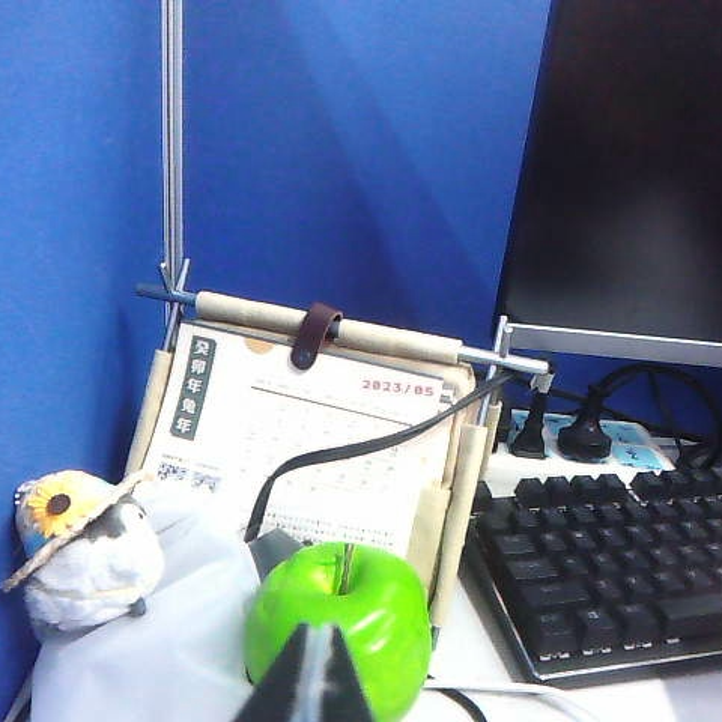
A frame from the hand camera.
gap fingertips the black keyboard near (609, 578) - 33 cm
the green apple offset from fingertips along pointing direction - 15 cm
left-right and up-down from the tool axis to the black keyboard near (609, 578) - 13 cm right, then 21 cm down
